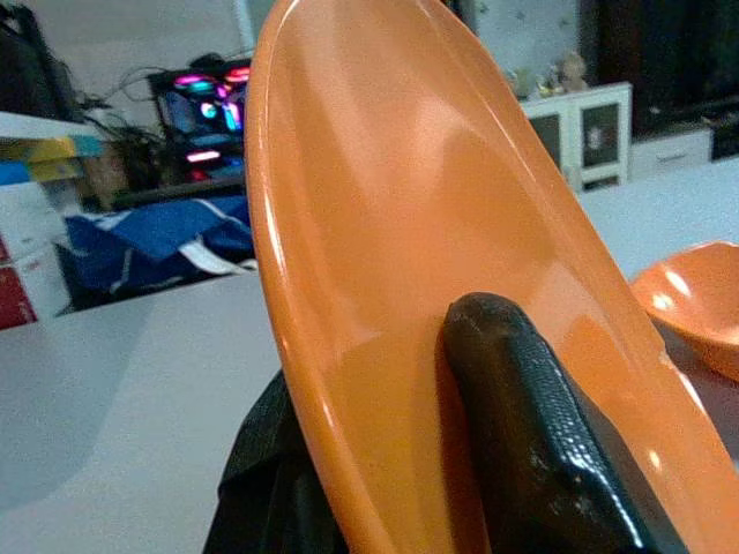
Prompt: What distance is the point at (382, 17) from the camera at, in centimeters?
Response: It's about 14.1 centimeters away.

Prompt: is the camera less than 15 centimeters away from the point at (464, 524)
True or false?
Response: True.

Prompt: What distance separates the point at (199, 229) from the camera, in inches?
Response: Looks like 28.1 inches.

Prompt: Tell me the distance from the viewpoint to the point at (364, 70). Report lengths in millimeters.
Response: 125 millimeters, roughly.

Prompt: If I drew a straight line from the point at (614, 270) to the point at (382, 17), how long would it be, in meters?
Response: I'd say 0.141 meters.

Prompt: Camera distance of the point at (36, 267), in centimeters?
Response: 62.3 centimeters.

